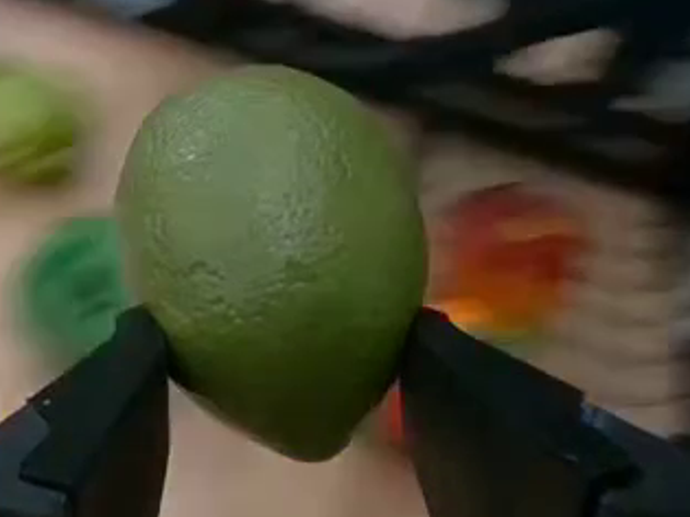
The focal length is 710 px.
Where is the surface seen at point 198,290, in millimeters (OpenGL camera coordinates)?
(-20, -4, -92)

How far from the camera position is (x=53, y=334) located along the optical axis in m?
0.299

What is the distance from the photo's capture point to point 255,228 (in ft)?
0.297

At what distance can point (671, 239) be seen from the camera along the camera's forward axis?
0.535m

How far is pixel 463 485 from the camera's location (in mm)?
89

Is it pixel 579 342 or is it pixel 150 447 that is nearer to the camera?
pixel 150 447

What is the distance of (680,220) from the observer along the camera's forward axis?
54.8 cm

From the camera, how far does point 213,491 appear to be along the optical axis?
344 millimetres

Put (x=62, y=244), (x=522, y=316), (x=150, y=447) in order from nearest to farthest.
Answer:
(x=150, y=447), (x=62, y=244), (x=522, y=316)

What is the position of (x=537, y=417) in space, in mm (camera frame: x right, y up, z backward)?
(19, -16, -76)

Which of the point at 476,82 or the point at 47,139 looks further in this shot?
the point at 476,82

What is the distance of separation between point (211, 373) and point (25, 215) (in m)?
0.352

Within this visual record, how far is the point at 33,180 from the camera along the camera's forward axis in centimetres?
39.7

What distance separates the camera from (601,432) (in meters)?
0.074

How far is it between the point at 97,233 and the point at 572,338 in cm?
29.3

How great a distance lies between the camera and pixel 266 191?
0.301 ft

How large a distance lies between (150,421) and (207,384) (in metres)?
0.016

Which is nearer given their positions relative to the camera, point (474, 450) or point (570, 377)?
point (474, 450)

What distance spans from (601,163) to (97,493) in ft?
1.773

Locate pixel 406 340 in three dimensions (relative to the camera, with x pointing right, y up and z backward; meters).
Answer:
(0.008, -0.012, -0.107)

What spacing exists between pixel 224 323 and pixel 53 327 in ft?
0.775

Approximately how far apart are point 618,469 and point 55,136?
37.8 cm

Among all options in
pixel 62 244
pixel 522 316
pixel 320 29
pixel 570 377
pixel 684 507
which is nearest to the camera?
pixel 684 507
